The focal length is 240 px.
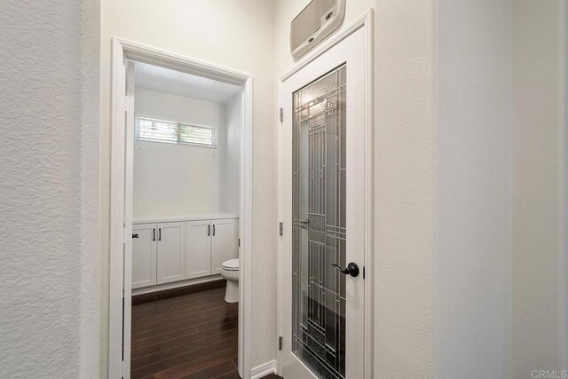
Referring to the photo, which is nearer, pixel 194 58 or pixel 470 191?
pixel 470 191

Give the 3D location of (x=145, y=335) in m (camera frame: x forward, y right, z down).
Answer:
(2.29, -1.33, 1.42)

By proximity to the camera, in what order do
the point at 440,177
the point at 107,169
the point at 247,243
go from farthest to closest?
the point at 247,243
the point at 107,169
the point at 440,177

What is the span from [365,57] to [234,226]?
3018 millimetres

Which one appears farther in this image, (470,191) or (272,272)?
(272,272)

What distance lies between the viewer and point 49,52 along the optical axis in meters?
0.34

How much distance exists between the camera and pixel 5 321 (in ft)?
1.00

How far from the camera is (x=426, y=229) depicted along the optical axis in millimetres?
864

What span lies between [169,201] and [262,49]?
8.86ft

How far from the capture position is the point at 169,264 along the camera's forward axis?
125 inches

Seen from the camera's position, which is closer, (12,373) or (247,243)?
(12,373)

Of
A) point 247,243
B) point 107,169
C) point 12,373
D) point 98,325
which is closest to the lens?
point 12,373

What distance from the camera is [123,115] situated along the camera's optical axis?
1378mm

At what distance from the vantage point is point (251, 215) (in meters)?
1.79

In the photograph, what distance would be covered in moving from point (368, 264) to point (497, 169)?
0.73m

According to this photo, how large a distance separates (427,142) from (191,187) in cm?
357

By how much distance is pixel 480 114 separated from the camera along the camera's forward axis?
40.4 inches

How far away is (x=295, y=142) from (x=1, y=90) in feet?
4.85

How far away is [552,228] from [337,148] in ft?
3.19

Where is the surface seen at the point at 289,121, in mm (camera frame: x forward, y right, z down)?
(1731, 42, -500)

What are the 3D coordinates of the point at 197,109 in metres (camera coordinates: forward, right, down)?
(3.94, -1.44, -1.33)

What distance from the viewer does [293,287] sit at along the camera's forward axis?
5.63ft

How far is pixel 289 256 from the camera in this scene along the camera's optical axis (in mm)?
1738
